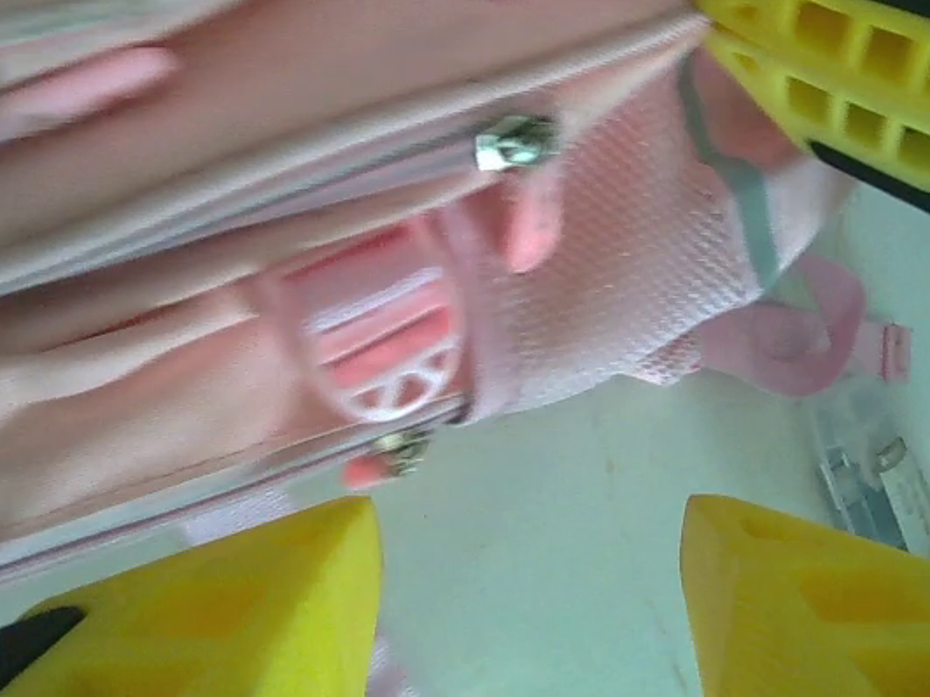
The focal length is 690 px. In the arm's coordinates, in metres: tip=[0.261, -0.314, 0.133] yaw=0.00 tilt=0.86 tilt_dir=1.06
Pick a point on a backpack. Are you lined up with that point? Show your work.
Backpack: at (515, 142)
Spot straight below the gripper: (337, 492)
Offset right in the image ≈ 0.006 m
Offset up in the image ≈ 0.065 m
Image right, in the arm's axes = (cos(yaw), sin(yaw)) = (cos(0.00), sin(0.00)) = (1.000, 0.000)
Image up, in the arm's axes = (-sin(yaw), cos(yaw)) = (0.000, 1.000)
Move = offset right × image right + offset up × image up = 0.006 × (1.000, 0.000) + 0.065 × (0.000, 1.000) = (0.006, 0.065) m
New position = tip + move = (0.261, -0.314) + (0.006, 0.065) = (0.267, -0.249) m
Length of the move = √(0.006² + 0.065²) = 0.065 m
Lined up (within 0.02 m)? 0.065 ≥ 0.02, so no
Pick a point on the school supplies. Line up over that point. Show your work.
School supplies: at (869, 473)
Spot straight below the gripper: (337, 492)
Offset right in the image ≈ 0.213 m
Offset up in the image ≈ 0.001 m
Image right, in the arm's axes = (cos(yaw), sin(yaw)) = (cos(0.00), sin(0.00)) = (1.000, 0.000)
Image up, in the arm's axes = (-sin(yaw), cos(yaw)) = (0.000, 1.000)
Move = offset right × image right + offset up × image up = 0.213 × (1.000, 0.000) + 0.001 × (0.000, 1.000) = (0.213, 0.001) m
New position = tip + move = (0.261, -0.314) + (0.213, 0.001) = (0.474, -0.313) m
Length of the move = √(0.213² + 0.001²) = 0.213 m
Already lined up (within 0.02 m)? 0.213 ≥ 0.02, so no
